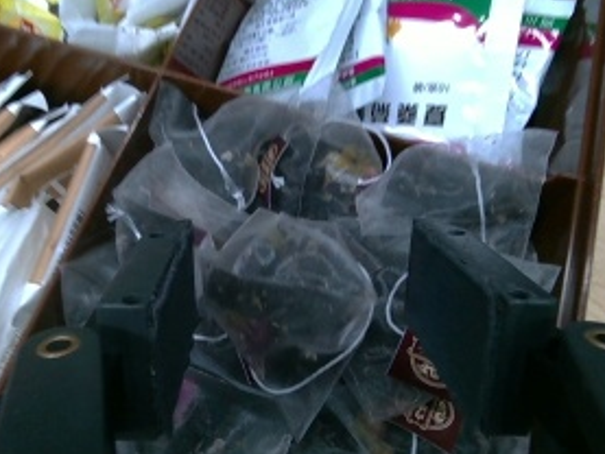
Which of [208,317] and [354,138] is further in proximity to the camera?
[354,138]

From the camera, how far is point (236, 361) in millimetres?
120

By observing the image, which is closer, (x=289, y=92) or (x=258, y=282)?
(x=258, y=282)

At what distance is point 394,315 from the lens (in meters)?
0.12

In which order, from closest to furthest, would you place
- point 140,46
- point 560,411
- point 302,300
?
1. point 560,411
2. point 302,300
3. point 140,46

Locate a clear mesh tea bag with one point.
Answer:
(287, 295)

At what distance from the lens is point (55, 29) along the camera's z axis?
0.541 ft

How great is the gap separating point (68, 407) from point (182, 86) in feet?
0.39

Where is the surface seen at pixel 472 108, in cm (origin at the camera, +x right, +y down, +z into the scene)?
(5.5, -3.9, 15.8)

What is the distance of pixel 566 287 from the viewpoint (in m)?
0.12

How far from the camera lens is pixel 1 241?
0.406 feet

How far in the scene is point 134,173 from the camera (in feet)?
0.41

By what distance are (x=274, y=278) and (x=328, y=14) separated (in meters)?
0.10

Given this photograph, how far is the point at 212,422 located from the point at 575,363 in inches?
3.38

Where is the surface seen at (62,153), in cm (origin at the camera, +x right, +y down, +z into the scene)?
(-7.1, -2.2, 13.4)

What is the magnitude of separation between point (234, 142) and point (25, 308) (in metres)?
0.07

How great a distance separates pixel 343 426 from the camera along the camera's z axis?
4.77 inches

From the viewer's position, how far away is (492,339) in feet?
0.23
